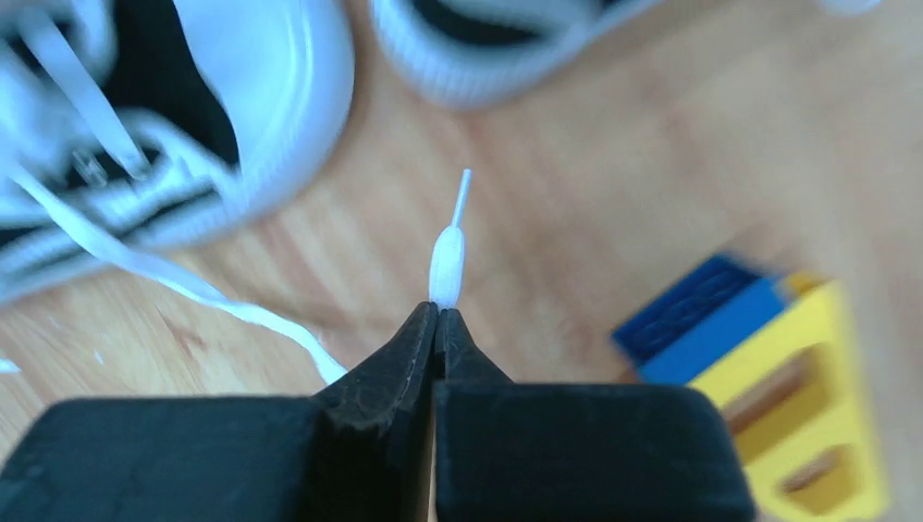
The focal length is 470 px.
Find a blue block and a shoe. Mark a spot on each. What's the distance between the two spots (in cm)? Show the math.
Blue block: at (720, 305), depth ≈ 18.8 cm
Shoe: at (472, 49), depth ≈ 14.7 cm
Difference in the image plane ≈ 13.2 cm
Depth difference = 18.8 - 14.7 = 4.1 cm
Total distance = sqrt(difference in the image plane^2 + depth difference^2) = sqrt(13.2^2 + 4.1^2) = 13.8 cm
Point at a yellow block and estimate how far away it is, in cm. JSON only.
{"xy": [783, 385], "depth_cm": 22.0}
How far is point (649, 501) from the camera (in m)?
0.029
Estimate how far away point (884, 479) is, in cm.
23.2
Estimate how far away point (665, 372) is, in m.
0.186
